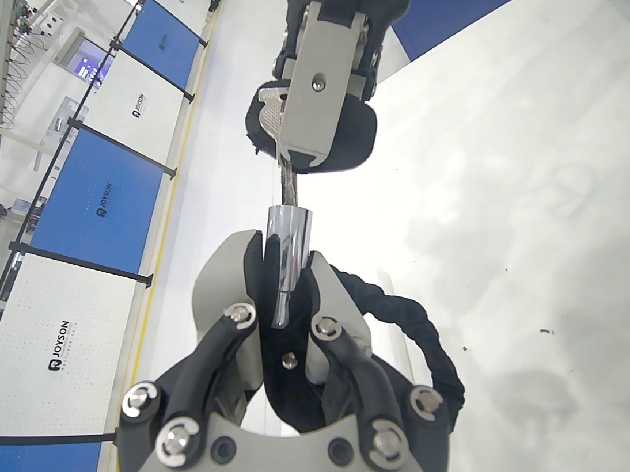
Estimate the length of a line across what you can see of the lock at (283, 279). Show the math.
Real size ≈ 4.9 cm
Edge pixels: (279, 327), (290, 205)
Size in the image = sqrt((290 - 279)^2 + (327 - 205)^2) = 122 px
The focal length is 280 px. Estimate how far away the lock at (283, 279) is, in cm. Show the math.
Distance = focal length * real size / size in the image = 280 * 4.9 / 122 = 11.2 cm
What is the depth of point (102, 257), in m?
2.726
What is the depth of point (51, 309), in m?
2.419
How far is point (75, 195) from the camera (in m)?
2.666
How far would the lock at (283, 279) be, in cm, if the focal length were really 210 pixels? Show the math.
Distance = focal length * real size / size in the image = 210 * 4.9 / 122 = 8.4 cm
